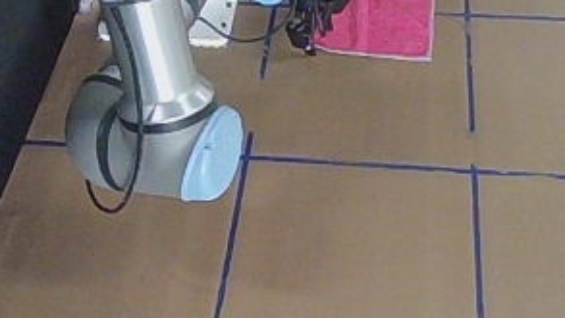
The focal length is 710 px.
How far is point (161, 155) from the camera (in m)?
0.820
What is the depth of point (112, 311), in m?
1.088
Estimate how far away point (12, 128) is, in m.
1.405
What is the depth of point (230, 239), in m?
1.158
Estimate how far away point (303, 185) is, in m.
1.221
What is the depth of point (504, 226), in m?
1.177
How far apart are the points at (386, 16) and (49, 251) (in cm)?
78.8
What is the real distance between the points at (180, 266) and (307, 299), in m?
0.211
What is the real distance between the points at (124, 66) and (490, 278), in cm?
64.4
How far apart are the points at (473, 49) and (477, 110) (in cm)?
16.2
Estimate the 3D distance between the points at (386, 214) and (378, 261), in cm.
8.9
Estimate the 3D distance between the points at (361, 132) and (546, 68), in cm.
39.6
